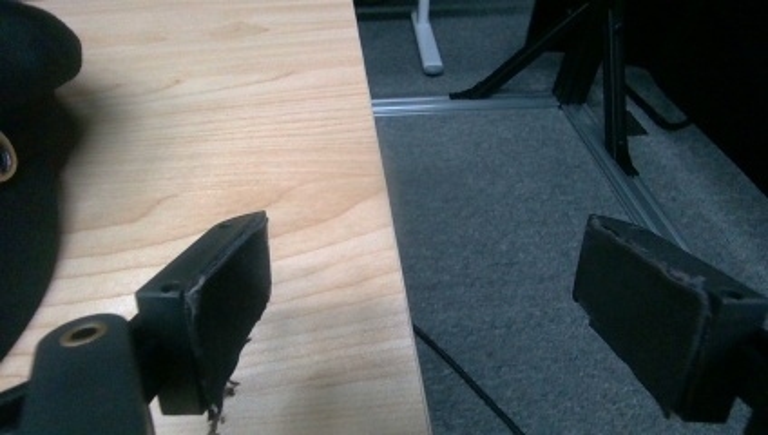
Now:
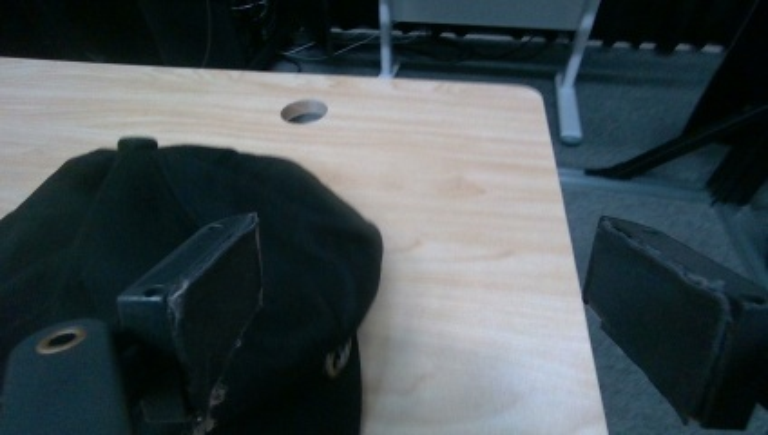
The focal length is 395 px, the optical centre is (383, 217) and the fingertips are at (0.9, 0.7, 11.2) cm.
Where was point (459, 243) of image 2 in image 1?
[230, 74]
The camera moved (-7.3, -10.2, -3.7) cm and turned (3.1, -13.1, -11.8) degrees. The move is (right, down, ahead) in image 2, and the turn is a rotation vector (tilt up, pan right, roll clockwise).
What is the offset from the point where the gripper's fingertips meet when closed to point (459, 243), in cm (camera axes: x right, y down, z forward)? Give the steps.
In image 1: (230, 74)
Lens distortion: small
With the camera's turn undone = (230, 74) rotated by (-3.1, 13.1, 11.8) degrees = (356, 87)
Parallax in y = 87 - 243 = -156 px
Pixels from centre = 87 - 217 = -130 px
Depth = (focal length * move down - pixels from centre * move ahead) / parallax = (395 * (-10.2) - (-130) * (-3.7)) / (-156) = (-4029 - 481) / (-156) = -4510 / (-156) = 28.9 cm
Right of the camera = (x - centre x) * depth / focal length = (459 - 383) * 28.9 / 395 = 5.6 cm
Down from the camera = (y - centre y) * depth / focal length = (243 - 217) * 28.9 / 395 = 1.9 cm
Offset = (right, down, depth) - fingertips = (5.6, 1.9, 28.9) - (0.9, 0.7, 11.2) = (4.7, 1.2, 17.7) cm
Would the fingertips close on that exact spot? no
